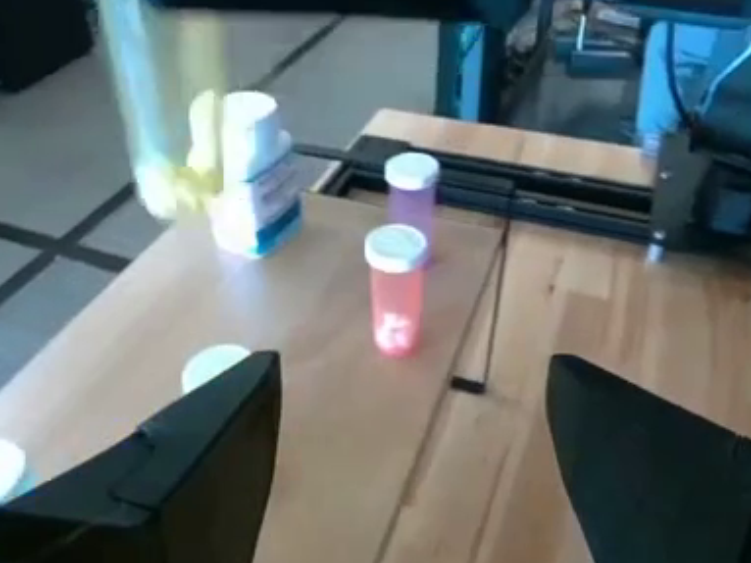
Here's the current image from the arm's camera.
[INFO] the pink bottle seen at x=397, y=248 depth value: 27.5 cm
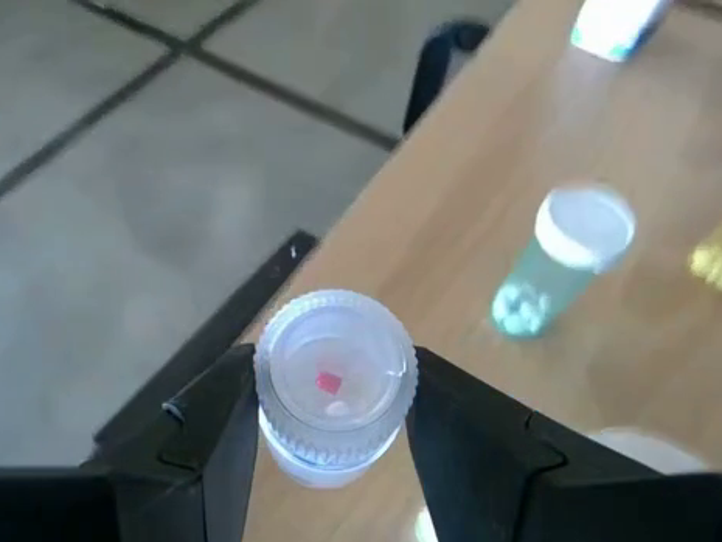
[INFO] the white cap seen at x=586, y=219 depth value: 14.9 cm
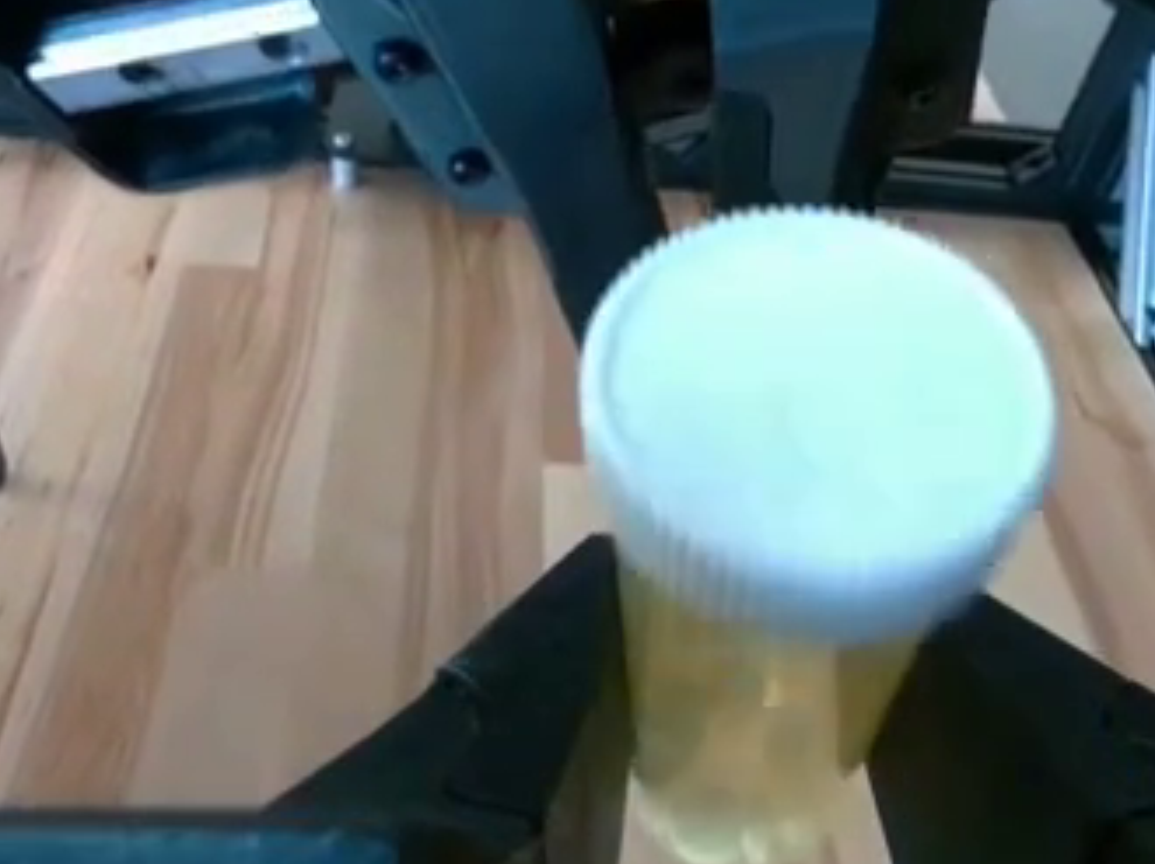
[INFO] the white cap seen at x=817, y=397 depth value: 7.0 cm
